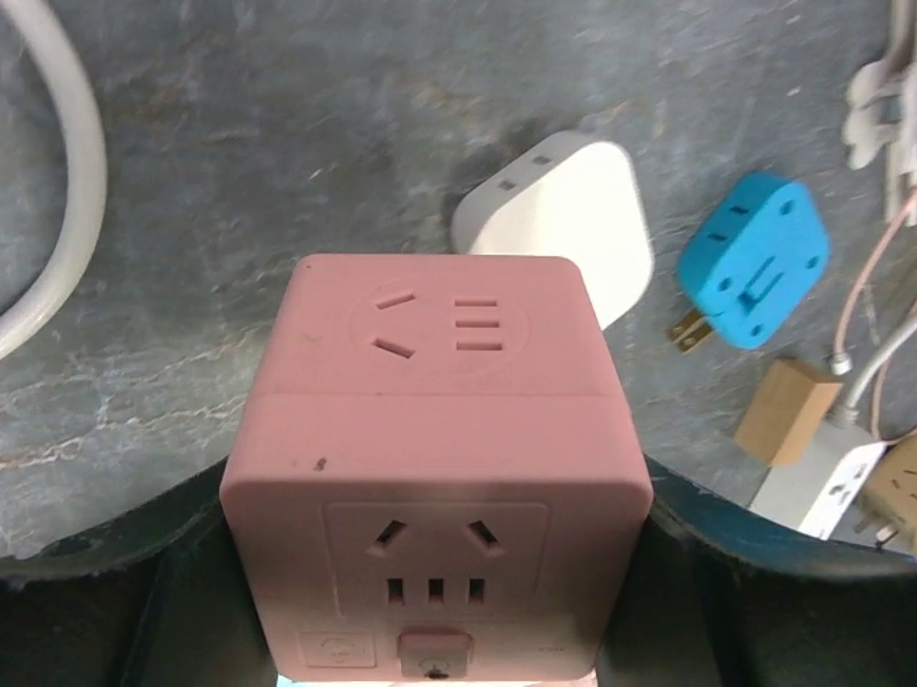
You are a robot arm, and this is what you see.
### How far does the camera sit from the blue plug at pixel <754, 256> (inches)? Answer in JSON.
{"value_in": 9.2}

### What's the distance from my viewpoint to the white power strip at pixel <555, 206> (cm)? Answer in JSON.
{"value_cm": 17.6}

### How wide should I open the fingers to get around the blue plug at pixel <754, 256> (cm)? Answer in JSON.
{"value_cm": 7.6}

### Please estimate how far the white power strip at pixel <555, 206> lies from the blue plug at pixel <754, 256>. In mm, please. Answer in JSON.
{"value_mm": 103}

